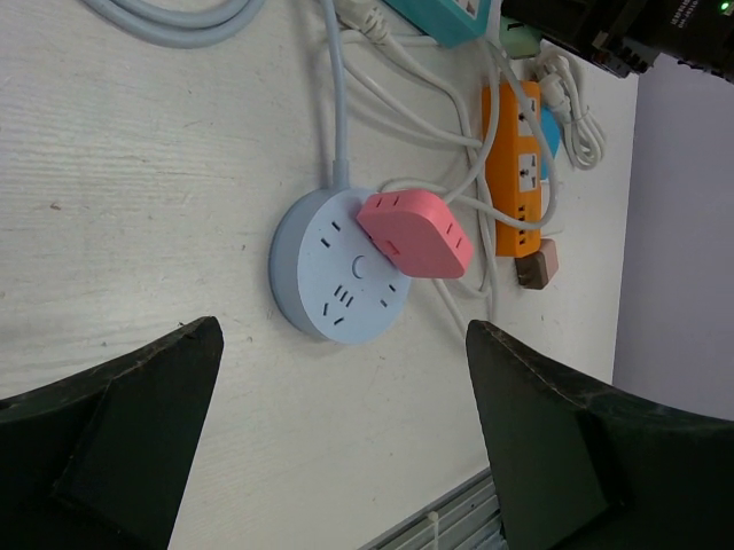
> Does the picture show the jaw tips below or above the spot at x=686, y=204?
Below
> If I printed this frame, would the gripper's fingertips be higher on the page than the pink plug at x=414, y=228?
No
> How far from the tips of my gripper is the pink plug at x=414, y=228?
Around 0.120 meters
